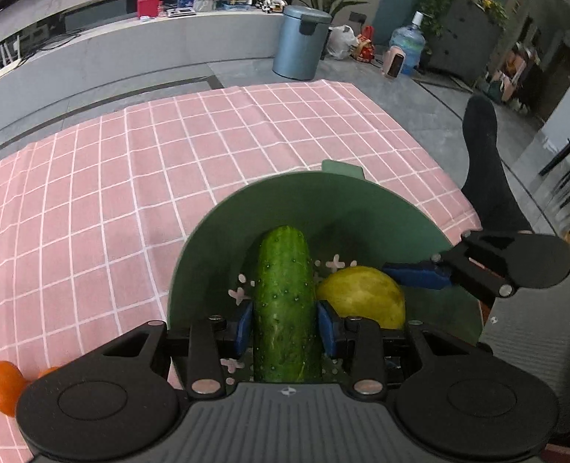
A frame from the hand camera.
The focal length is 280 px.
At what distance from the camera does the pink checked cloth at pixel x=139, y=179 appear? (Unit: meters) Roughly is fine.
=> 0.26
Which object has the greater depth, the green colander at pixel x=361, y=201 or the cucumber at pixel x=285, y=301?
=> green colander
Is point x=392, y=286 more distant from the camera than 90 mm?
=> Yes.
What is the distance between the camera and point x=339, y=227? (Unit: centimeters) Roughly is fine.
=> 22
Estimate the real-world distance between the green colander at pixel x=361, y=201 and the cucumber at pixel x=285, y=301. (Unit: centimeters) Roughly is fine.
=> 11
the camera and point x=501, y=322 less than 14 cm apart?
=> Yes.
